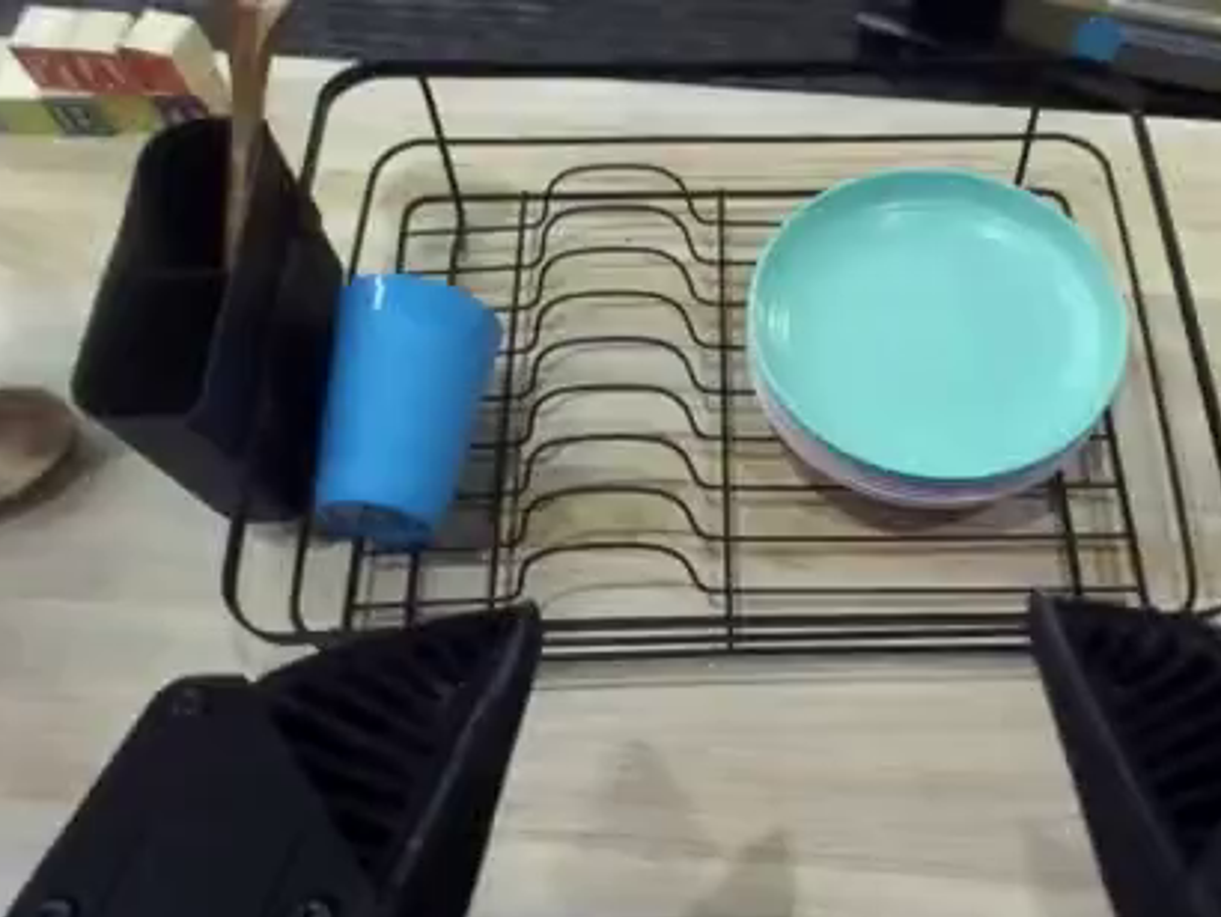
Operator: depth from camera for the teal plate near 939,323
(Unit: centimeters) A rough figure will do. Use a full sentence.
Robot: The camera is separated from the teal plate near 939,323 by 52 centimeters.
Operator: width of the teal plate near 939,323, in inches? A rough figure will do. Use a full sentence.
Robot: The breadth of the teal plate near 939,323 is about 7 inches.
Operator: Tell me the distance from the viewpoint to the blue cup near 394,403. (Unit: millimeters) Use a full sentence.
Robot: The range from the camera to the blue cup near 394,403 is 463 millimeters.
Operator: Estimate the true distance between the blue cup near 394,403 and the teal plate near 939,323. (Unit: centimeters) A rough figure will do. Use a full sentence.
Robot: Between the blue cup near 394,403 and the teal plate near 939,323, the distance is 25 centimeters.
